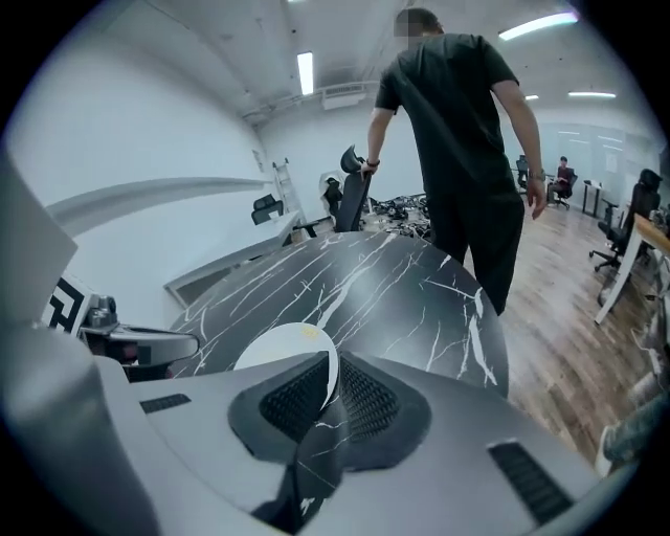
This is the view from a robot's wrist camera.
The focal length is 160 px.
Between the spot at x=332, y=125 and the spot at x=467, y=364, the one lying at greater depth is the spot at x=332, y=125.
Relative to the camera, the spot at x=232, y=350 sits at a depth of twenty-three centimetres.
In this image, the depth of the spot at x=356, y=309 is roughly twenty-five centimetres.
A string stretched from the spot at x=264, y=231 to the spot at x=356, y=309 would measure ninety-five centimetres.
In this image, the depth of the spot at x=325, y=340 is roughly twenty centimetres.
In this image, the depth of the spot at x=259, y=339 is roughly twenty-two centimetres.
